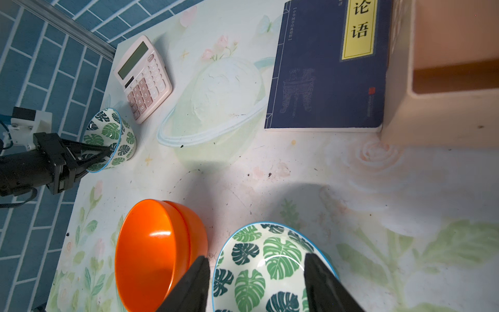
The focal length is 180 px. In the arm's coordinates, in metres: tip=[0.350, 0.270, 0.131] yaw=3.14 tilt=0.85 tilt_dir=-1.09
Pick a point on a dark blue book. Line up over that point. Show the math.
Dark blue book: at (331, 57)
Where the gripper would land: (294, 241)
Gap right in the picture ≈ 0.052 m
Gap up in the picture ≈ 0.195 m
Picture right, in the arm's axes = (cos(yaw), sin(yaw)) = (cos(3.14), sin(3.14)) = (-1.000, 0.002)
Picture up, in the arm's axes = (-sin(yaw), cos(yaw)) = (-0.002, -1.000)
Move = gap right * picture right + gap up * picture up = 0.052 * (-1.000, 0.002) + 0.195 * (-0.002, -1.000) = (-0.052, -0.195) m
Target = tip + move = (0.350, 0.270) + (-0.052, -0.195) = (0.298, 0.075) m
Distance to move = sqrt((-0.052)^2 + (-0.195)^2) = 0.202 m
Lined up to begin with (within 0.02 m)? 0.202 >= 0.02, so no
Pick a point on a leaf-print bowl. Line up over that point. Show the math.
Leaf-print bowl: at (108, 131)
Where the gripper would land: (294, 241)
Gap right in the picture ≈ -0.386 m
Gap up in the picture ≈ 0.180 m
Picture right, in the arm's axes = (cos(yaw), sin(yaw)) = (cos(3.14), sin(3.14)) = (-1.000, 0.002)
Picture up, in the arm's axes = (-sin(yaw), cos(yaw)) = (-0.002, -1.000)
Move = gap right * picture right + gap up * picture up = -0.386 * (-1.000, 0.002) + 0.180 * (-0.002, -1.000) = (0.386, -0.181) m
Target = tip + move = (0.350, 0.270) + (0.386, -0.181) = (0.736, 0.089) m
Distance to move = sqrt(0.386^2 + (-0.181)^2) = 0.426 m
Lined up to begin with (within 0.02 m)? 0.426 >= 0.02, so no
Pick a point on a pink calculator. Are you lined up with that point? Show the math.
Pink calculator: at (141, 75)
Where the gripper would land: (294, 241)
Gap right in the picture ≈ -0.321 m
Gap up in the picture ≈ 0.297 m
Picture right, in the arm's axes = (cos(yaw), sin(yaw)) = (cos(3.14), sin(3.14)) = (-1.000, 0.002)
Picture up, in the arm's axes = (-sin(yaw), cos(yaw)) = (-0.002, -1.000)
Move = gap right * picture right + gap up * picture up = -0.321 * (-1.000, 0.002) + 0.297 * (-0.002, -1.000) = (0.320, -0.298) m
Target = tip + move = (0.350, 0.270) + (0.320, -0.298) = (0.670, -0.028) m
Distance to move = sqrt(0.320^2 + (-0.298)^2) = 0.437 m
Lined up (within 0.02 m)? 0.437 >= 0.02, so no
